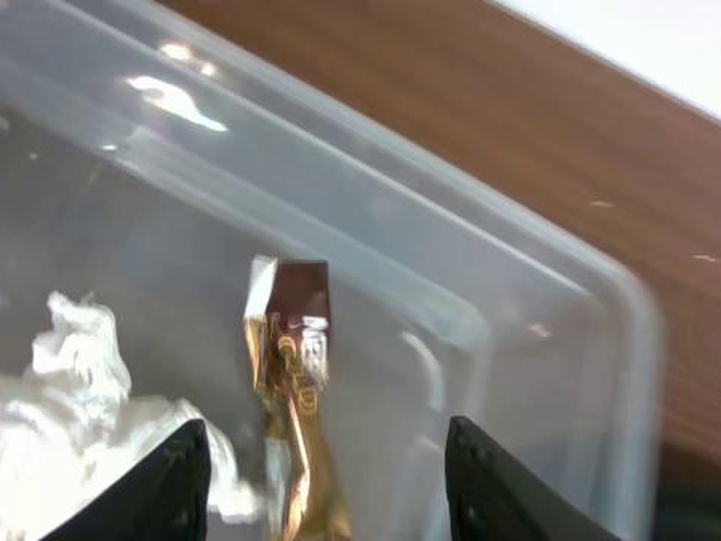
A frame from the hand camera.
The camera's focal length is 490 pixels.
What distance is point (229, 187) from the camera at? Reply in plain English. -> Estimated at 24 centimetres.
Quick one: how much further out is point (138, 227) than point (295, 152)? Reply in plain English. -> My estimate is 5 centimetres.
Tell me the distance from the viewpoint to point (428, 83). Reply in plain English. -> The depth is 32 centimetres.
distance camera point (102, 214)
Reply in plain English. -> 22 centimetres.
Estimate how far point (295, 152) lies from point (138, 227) in the physical scene. Reply in plain English. -> Around 10 centimetres.
Give the depth of point (661, 24) relative to the camera. Reply in plain English. -> The camera is 33 centimetres from point (661, 24).
Give me the range from the camera to point (642, 361). Reply in plain English. -> It's roughly 16 centimetres from the lens.
